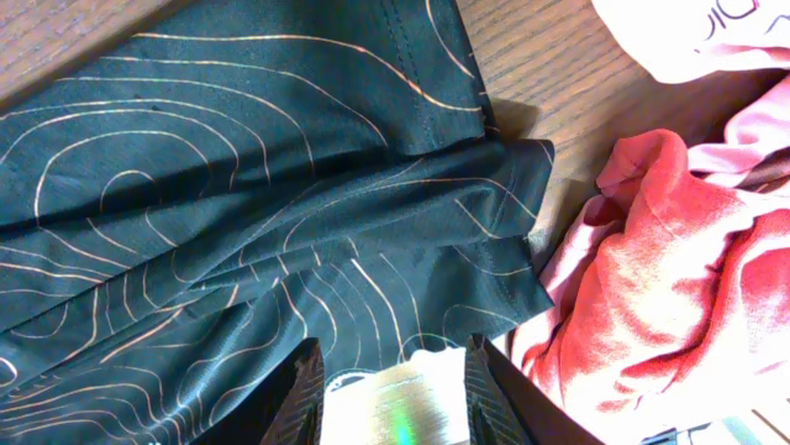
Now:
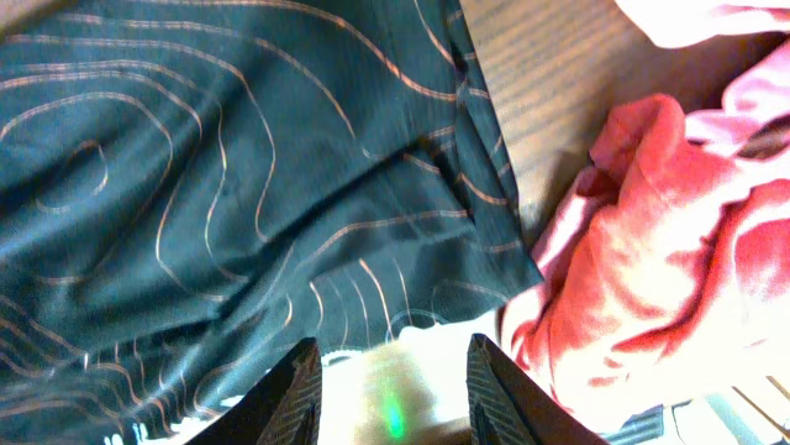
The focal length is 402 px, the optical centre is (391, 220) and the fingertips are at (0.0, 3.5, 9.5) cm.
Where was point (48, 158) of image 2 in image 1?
[90, 187]
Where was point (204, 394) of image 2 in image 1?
[219, 412]
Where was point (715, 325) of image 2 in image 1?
[724, 352]
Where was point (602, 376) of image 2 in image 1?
[613, 400]
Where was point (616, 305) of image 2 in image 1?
[625, 331]
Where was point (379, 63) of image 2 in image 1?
[401, 83]
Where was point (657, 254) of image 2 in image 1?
[664, 281]
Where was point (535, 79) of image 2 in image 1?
[542, 113]
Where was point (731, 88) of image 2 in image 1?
[733, 121]
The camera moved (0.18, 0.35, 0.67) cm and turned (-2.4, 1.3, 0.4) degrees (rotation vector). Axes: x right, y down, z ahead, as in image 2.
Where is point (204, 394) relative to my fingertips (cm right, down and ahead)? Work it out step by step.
In image 1: (219, 412)
Lens distortion: small
With the camera's turn undone = (219, 412) rotated by (2.4, -1.3, -0.4) degrees = (213, 395)
Shift in x = 213 - 204 = 9 px, too small to triangulate
Estimated depth ≈ 22.0 cm
Right of the camera ≈ -10.4 cm
Down from the camera ≈ 9.6 cm
From the fingertips = (right, down, depth) - fingertips = (-10.4, 9.6, 22.0) - (0.0, 3.5, 9.5) = (-10.4, 6.1, 12.5) cm
Would the fingertips close on that exact spot? no
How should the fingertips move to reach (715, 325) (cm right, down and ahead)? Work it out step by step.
In image 1: (724, 352)
Lens distortion: small
With the camera's turn undone = (724, 352) rotated by (2.4, -1.3, -0.4) degrees = (706, 329)
Shift in x = 706 - 715 = -9 px, too small to triangulate
Estimated depth ≈ 14.8 cm
Right of the camera ≈ 12.1 cm
Down from the camera ≈ 3.9 cm
From the fingertips = (right, down, depth) - fingertips = (12.1, 3.9, 14.8) - (0.0, 3.5, 9.5) = (12.1, 0.4, 5.3) cm
Would the fingertips close on that exact spot? no
